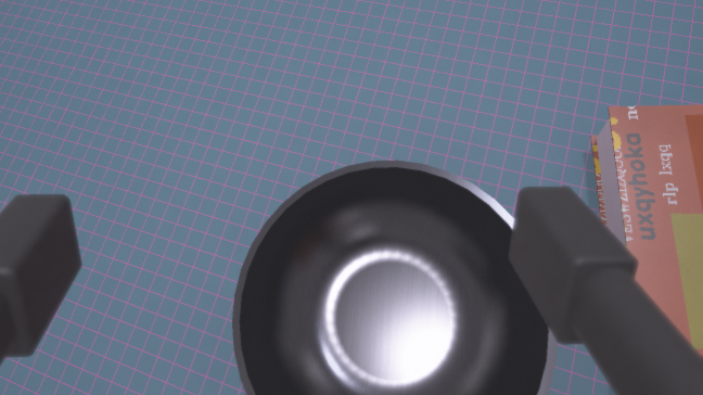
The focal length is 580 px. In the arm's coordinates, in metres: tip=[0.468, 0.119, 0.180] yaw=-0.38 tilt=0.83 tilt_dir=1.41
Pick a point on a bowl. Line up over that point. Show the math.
Bowl: at (390, 305)
Going straight down, the gripper lands at: (379, 309)
Error right in the picture ≈ 0.004 m
Error up in the picture ≈ 0.001 m
Picture right, in the arm's axes = (cos(yaw), sin(yaw)) = (cos(-0.38), sin(-0.38)) = (0.929, -0.371)
Picture up, in the arm's axes = (-sin(yaw), cos(yaw)) = (0.371, 0.929)
Move = error right · picture right + error up · picture up = 0.004 · (0.929, -0.371) + 0.001 · (0.371, 0.929) = (0.004, -0.001) m
New position = tip + move = (0.468, 0.119) + (0.004, -0.001) = (0.472, 0.118) m
Distance to move = √(0.004² + (-0.001)²) = 0.004 m
Already lined up (within 0.02 m)? 0.004 < 0.02, so yes
